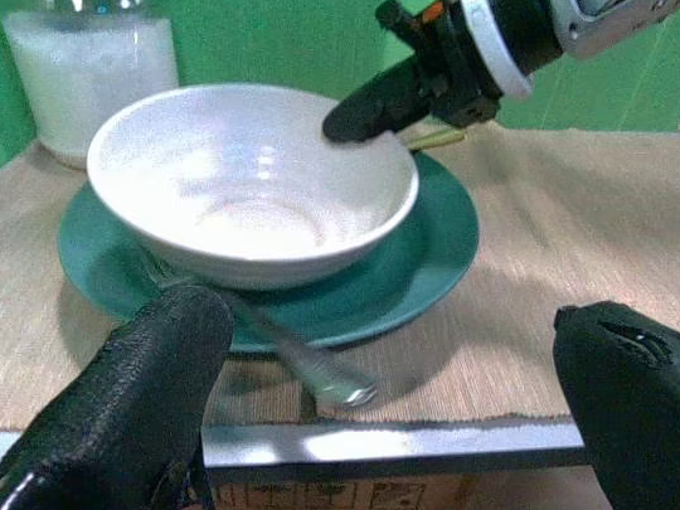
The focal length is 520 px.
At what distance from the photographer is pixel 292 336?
21.7 cm

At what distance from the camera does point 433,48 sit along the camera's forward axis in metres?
0.253

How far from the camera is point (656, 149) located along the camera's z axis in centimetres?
47.8

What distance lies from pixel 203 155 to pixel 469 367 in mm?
202

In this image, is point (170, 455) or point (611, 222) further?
point (611, 222)

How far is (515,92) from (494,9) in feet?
0.130

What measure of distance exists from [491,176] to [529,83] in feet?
0.521

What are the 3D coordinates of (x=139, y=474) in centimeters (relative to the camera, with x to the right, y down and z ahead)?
(-2.5, 2.7, 6.3)

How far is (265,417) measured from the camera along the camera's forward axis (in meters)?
0.216

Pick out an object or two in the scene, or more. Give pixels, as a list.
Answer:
- silver spoon (312, 369)

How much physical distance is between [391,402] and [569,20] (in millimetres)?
186

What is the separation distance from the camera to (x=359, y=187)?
12.18 inches

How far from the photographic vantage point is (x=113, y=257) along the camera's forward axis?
26.8 cm

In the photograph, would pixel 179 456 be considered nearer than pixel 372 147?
Yes

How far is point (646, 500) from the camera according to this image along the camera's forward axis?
6.9 centimetres

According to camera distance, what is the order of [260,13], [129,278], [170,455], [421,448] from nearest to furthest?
[170,455]
[421,448]
[129,278]
[260,13]

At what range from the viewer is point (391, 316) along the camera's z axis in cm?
22.8

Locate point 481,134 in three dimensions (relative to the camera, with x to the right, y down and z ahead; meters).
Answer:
(0.132, -0.113, 0.480)
